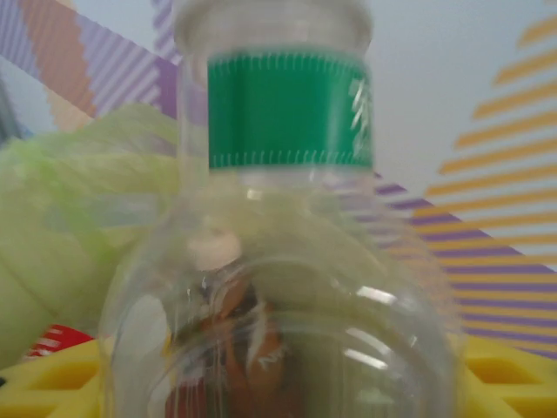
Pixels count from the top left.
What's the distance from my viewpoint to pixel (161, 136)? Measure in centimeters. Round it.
19 cm.

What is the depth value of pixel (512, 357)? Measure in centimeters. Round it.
7 cm.

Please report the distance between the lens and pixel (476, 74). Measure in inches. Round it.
5 in.

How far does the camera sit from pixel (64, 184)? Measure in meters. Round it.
0.18 m.

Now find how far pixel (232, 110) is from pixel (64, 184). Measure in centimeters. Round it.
14 cm.

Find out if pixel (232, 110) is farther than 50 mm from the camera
Yes.

